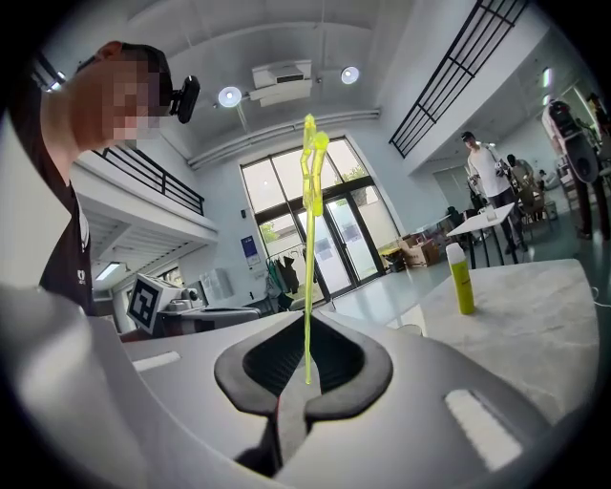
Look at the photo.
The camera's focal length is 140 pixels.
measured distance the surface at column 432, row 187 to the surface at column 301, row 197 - 4.25 m
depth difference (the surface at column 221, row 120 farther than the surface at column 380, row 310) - 1.22 m
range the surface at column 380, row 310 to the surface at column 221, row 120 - 6.06 m
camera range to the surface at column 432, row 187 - 3.63 m
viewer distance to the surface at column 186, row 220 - 2.21 m
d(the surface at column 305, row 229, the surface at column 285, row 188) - 1.27 m
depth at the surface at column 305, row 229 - 3.57 m
